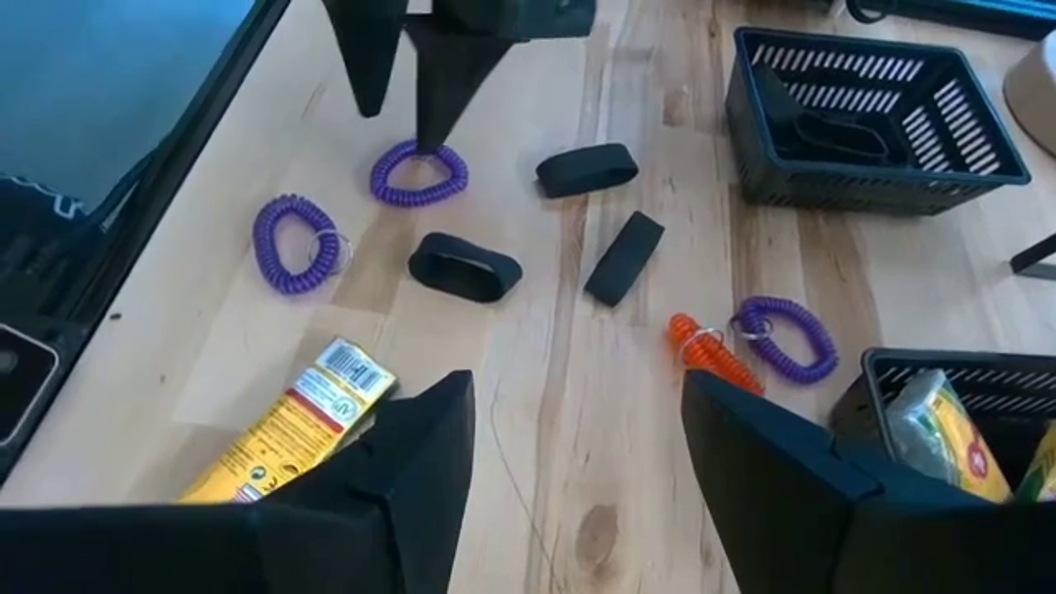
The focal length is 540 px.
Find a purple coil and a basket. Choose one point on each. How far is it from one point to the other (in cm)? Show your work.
Purple coil: at (291, 282), depth ≈ 26.7 cm
Basket: at (900, 88), depth ≈ 36.3 cm
Difference in the image plane ≈ 39.5 cm
Depth difference = 36.3 - 26.7 = 9.6 cm
Distance = sqrt(difference in the image plane^2 + depth difference^2) = sqrt(39.5^2 + 9.6^2) = 40.6 cm
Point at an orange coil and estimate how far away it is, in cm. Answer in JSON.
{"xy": [705, 355], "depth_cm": 27.2}
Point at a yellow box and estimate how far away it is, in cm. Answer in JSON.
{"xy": [291, 439], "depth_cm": 22.5}
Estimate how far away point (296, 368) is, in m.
0.256
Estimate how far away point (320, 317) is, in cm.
27.0
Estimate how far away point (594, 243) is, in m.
0.310
